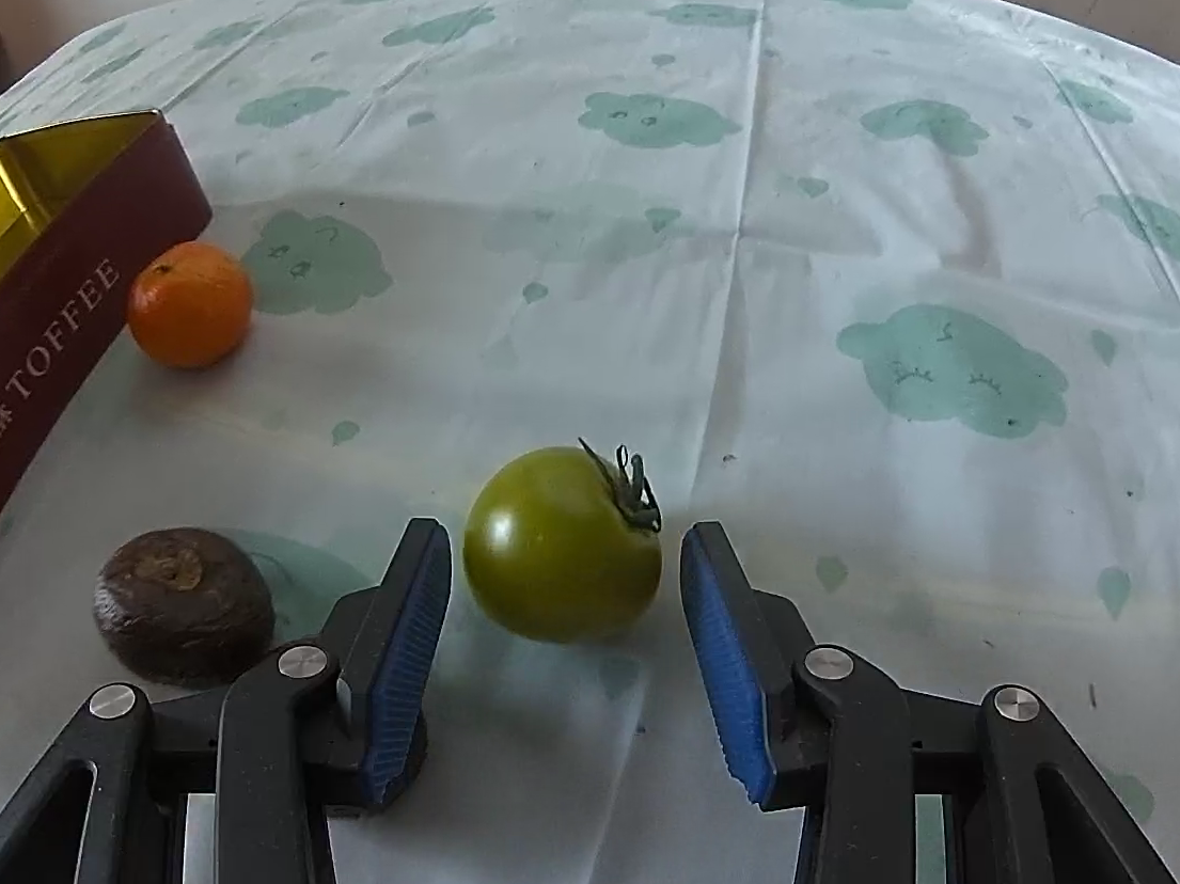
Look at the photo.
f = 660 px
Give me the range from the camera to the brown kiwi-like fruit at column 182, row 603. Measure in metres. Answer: About 0.108 metres.
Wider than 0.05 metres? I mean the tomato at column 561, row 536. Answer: No.
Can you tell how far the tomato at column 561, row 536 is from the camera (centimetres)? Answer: About 9.9 centimetres.
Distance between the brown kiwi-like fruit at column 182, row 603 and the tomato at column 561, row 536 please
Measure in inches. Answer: About 3.1 inches.
